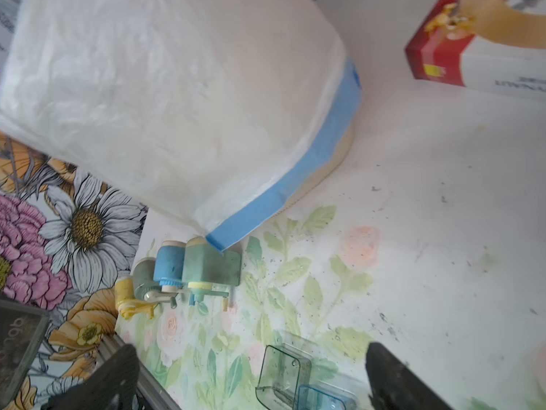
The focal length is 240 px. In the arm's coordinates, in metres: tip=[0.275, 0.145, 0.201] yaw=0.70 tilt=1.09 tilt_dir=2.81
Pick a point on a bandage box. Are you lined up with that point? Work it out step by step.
Bandage box: at (517, 41)
Spot straight below the gripper: (402, 339)
Offset right in the image: about 0.132 m
Offset up in the image: about 0.200 m
Image right, in the arm's axes = (cos(yaw), sin(yaw)) = (cos(0.70), sin(0.70)) = (0.765, 0.644)
Image up, in the arm's axes = (-sin(yaw), cos(yaw)) = (-0.644, 0.765)
Move = offset right * image right + offset up * image up = 0.132 * (0.765, 0.644) + 0.200 * (-0.644, 0.765) = (-0.028, 0.238) m
New position = tip + move = (0.275, 0.145) + (-0.028, 0.238) = (0.247, 0.383) m
Length of the move = sqrt((-0.028)^2 + 0.238^2) = 0.240 m
Lined up (within 0.02 m)? 0.240 >= 0.02, so no
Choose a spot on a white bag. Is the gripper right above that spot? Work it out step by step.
White bag: at (176, 88)
Spot straight below the gripper: (402, 339)
Offset right in the image: about -0.041 m
Offset up in the image: about 0.139 m
Image right, in the arm's axes = (cos(yaw), sin(yaw)) = (cos(0.70), sin(0.70)) = (0.765, 0.644)
Image up, in the arm's axes = (-sin(yaw), cos(yaw)) = (-0.644, 0.765)
Move = offset right * image right + offset up * image up = -0.041 * (0.765, 0.644) + 0.139 * (-0.644, 0.765) = (-0.121, 0.080) m
New position = tip + move = (0.275, 0.145) + (-0.121, 0.080) = (0.154, 0.225) m
Length of the move = sqrt((-0.121)^2 + 0.080^2) = 0.145 m
Lined up (within 0.02 m)? 0.145 >= 0.02, so no
